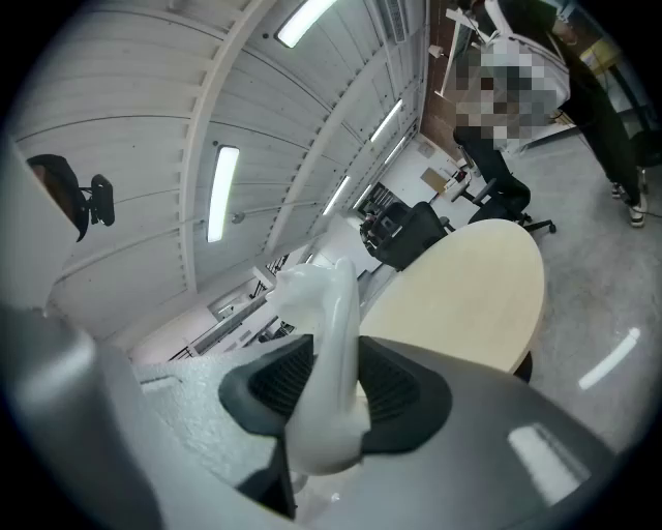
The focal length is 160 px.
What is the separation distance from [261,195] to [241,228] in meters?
0.631

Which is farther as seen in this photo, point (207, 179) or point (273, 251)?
point (273, 251)

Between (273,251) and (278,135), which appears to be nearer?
(278,135)

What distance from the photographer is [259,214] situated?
8.030ft

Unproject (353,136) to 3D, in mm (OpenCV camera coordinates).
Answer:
(349, -2642, 2837)

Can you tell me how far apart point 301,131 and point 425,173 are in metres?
5.053

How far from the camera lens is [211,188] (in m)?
1.111

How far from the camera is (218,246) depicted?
210.2 centimetres

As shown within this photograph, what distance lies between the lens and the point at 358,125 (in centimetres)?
265.7

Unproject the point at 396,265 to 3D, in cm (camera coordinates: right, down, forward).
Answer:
(41.1, 4.0, 103.7)

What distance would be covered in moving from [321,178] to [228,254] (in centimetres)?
241.9

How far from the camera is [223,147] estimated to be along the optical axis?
0.925m

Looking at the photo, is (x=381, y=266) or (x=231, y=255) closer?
(x=231, y=255)

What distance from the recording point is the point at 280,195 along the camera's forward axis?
256.0 cm

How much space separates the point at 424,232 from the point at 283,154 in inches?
83.40

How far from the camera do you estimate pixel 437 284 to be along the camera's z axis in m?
0.586

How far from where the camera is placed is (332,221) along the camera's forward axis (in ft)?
17.003

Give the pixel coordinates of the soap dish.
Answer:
[323, 311]
